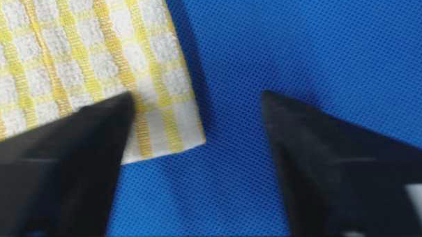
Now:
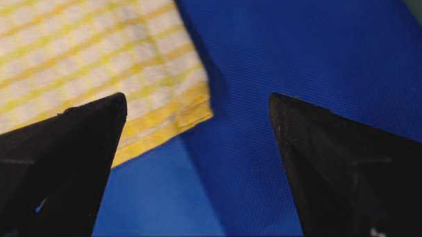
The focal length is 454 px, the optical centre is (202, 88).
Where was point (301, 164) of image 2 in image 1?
on the gripper
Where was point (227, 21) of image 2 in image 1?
out of view
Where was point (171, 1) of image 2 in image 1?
out of view
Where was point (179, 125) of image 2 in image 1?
out of view
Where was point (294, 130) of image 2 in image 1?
on the gripper
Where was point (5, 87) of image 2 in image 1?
out of view
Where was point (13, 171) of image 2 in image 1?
on the gripper
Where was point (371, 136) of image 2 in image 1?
on the gripper
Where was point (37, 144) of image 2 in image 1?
on the gripper
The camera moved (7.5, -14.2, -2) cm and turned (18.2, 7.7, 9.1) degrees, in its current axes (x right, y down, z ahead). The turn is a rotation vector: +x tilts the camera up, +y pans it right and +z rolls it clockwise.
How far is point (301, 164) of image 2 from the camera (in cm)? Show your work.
In image 1: it moves with the camera, so can't triangulate
Depth by eye ≈ 13.6 cm
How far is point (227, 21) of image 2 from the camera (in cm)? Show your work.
In image 1: out of view, so can't triangulate
Depth by eye ≈ 26.1 cm
